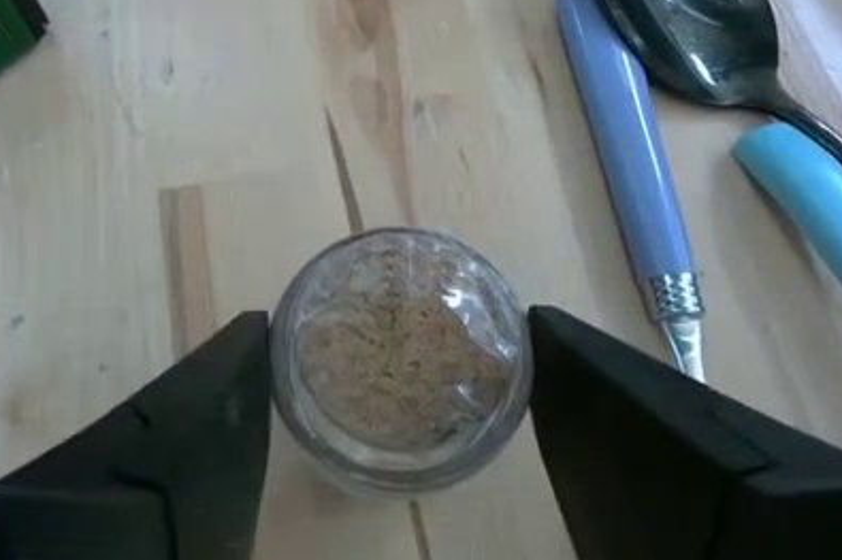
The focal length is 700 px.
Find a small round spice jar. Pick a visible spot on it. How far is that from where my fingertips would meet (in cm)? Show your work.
Where the fingertips would meet: pixel (414, 348), depth ≈ 10.9 cm
Small round spice jar: pixel (403, 365), depth ≈ 9.6 cm
Forward = object depth − fingertip depth = 9.6 − 10.9 = -1.3 cm
Right of the fingertips ≈ -0.3 cm
Down from the fingertips ≈ 0.0 cm
Total distance = √(forward² + right² + down²) = √((-1.3)² + (-0.3)² + 0.0²) = 1.3 cm
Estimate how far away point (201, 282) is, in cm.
15.8
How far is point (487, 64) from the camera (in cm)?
18.1
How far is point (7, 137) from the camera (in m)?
0.173
